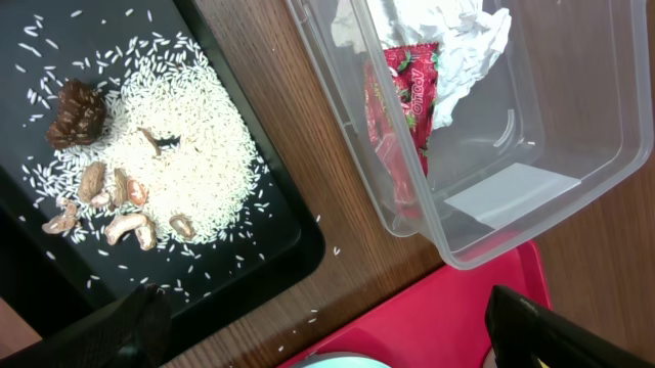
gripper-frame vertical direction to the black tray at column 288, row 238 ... down
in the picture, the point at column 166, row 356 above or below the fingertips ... below
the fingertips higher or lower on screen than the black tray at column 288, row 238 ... lower
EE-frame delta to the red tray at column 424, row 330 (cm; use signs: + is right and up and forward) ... [10.0, -21.6, 17.3]
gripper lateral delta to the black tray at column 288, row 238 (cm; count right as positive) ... -3.4
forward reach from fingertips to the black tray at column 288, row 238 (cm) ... 16.2
